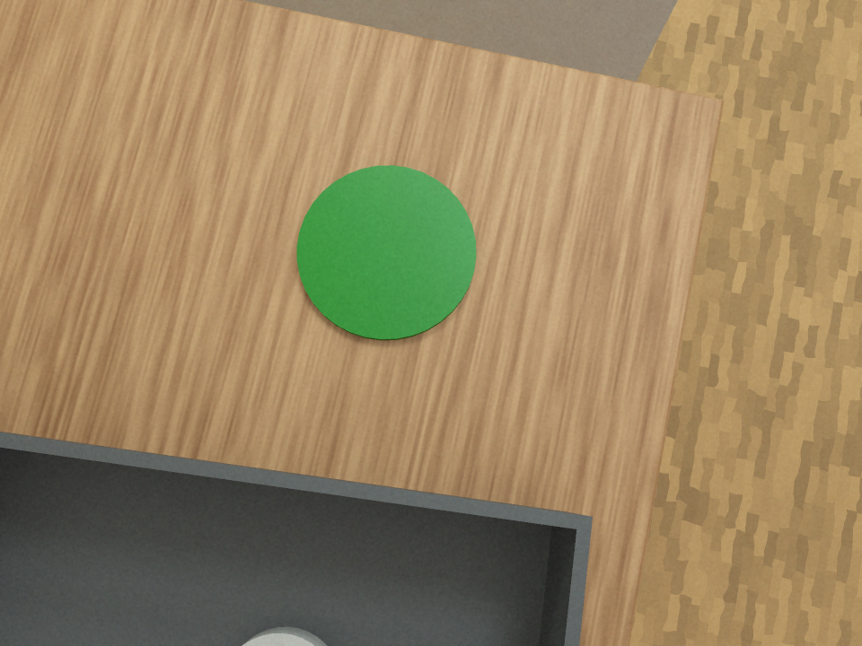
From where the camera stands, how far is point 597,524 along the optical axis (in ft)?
1.427

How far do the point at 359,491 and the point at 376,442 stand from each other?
0.079 metres

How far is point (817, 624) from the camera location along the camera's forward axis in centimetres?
114.7

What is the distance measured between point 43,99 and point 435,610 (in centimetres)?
33.5

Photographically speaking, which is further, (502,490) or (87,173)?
(87,173)

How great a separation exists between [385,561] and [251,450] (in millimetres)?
85

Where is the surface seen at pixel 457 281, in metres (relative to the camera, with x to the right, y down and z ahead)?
(0.014, -0.021, 0.453)

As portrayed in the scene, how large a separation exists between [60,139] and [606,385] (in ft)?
1.027

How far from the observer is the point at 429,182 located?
462 millimetres

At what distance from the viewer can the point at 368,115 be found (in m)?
0.473

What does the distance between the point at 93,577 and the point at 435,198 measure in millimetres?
251

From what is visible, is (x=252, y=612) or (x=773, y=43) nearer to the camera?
(x=252, y=612)

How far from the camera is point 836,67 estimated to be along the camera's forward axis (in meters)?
1.286

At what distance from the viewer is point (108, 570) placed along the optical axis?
16.83 inches

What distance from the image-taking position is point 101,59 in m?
0.478

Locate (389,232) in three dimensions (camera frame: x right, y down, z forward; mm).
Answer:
(-21, -46, 457)

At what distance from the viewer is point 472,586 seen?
0.427 metres

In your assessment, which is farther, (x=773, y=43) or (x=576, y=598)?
(x=773, y=43)

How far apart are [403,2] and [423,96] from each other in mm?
446

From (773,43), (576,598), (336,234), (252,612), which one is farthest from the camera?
(773,43)

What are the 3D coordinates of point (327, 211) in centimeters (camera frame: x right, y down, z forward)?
(-5.4, -5.8, 45.9)

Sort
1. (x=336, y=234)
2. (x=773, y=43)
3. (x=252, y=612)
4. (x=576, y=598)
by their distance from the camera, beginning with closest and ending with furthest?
(x=576, y=598), (x=252, y=612), (x=336, y=234), (x=773, y=43)

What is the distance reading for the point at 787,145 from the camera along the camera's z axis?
49.78 inches
